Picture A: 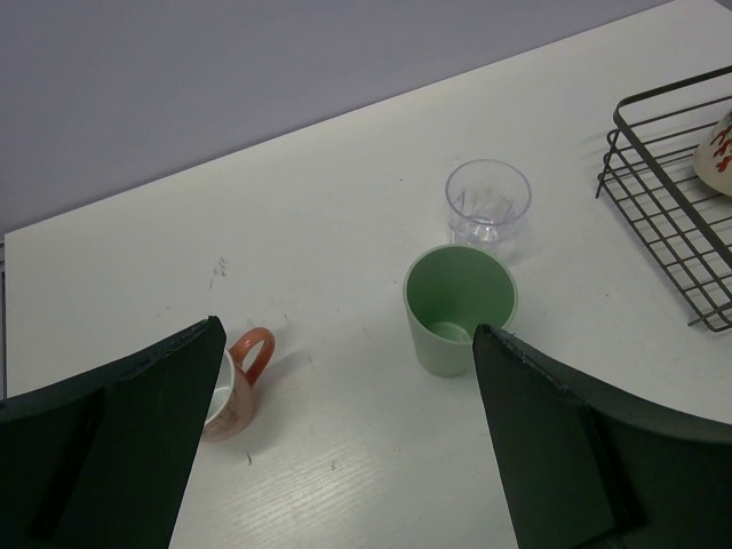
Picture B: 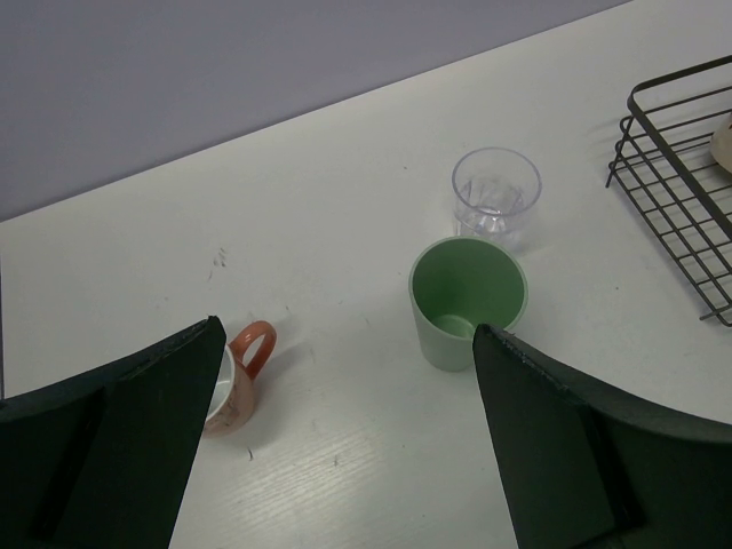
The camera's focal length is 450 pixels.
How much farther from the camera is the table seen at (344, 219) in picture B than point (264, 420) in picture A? 8.8 cm
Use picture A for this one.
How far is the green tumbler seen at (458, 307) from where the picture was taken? About 43.9 cm
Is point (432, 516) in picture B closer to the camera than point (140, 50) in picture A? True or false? True
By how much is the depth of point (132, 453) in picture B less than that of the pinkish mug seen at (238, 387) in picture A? 27.2 cm
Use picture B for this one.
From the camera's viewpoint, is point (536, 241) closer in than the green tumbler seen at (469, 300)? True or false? False
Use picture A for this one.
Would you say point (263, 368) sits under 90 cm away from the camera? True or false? True
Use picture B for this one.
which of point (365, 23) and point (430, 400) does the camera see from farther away Point (365, 23)
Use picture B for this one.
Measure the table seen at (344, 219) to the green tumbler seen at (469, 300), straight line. About 18.0 cm
